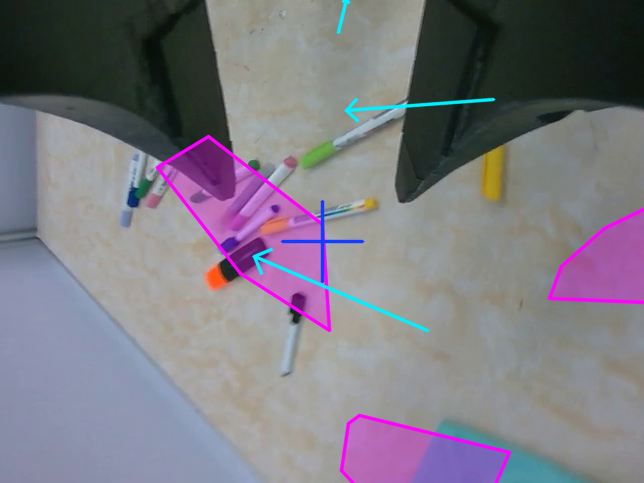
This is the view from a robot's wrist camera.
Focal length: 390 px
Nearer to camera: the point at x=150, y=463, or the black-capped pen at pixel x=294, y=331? the black-capped pen at pixel x=294, y=331
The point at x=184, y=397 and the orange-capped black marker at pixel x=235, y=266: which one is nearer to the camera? the orange-capped black marker at pixel x=235, y=266
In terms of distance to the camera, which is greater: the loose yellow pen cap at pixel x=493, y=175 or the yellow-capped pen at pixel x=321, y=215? the yellow-capped pen
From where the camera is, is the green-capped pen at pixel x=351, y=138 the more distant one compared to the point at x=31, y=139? nope
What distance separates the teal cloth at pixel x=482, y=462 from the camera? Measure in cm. 32.1 cm
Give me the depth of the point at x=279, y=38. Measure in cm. 38.4 cm
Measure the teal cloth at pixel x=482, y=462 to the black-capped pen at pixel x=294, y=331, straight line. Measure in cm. 21.3 cm
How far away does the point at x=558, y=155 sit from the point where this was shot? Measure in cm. 26.3 cm
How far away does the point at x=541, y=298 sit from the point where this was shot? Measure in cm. 28.4 cm
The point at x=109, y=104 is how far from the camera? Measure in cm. 6.3 cm
